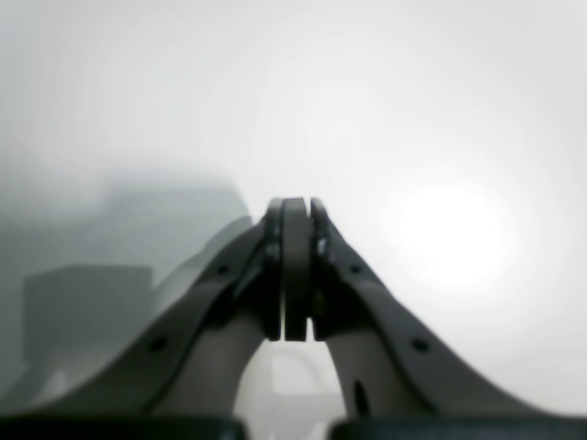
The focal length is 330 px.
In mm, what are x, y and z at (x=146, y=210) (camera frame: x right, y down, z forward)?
(-59, -4, 133)

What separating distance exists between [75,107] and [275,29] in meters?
0.084

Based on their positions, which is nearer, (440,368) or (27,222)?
(440,368)

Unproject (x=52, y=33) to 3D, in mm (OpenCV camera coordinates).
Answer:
(-92, -71, 126)

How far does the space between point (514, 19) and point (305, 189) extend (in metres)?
0.118

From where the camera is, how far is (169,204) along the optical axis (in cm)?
13.4

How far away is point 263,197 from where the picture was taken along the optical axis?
0.451ft

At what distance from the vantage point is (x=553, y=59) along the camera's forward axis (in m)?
0.148

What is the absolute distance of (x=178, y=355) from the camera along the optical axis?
6.1cm

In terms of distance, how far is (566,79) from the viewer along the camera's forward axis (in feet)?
0.488

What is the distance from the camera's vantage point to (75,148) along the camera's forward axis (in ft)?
0.425

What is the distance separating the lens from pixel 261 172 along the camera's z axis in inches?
5.39

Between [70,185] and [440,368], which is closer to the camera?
[440,368]

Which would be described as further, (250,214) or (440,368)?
(250,214)

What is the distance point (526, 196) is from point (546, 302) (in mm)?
51

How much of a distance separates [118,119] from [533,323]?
0.202 meters

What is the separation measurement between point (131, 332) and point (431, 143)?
0.149 meters

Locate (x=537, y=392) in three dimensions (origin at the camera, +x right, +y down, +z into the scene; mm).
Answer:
(116, 82, 156)

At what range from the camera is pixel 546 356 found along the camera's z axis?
156 mm

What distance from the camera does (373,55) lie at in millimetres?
139

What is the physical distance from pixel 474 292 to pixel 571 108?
0.307 feet
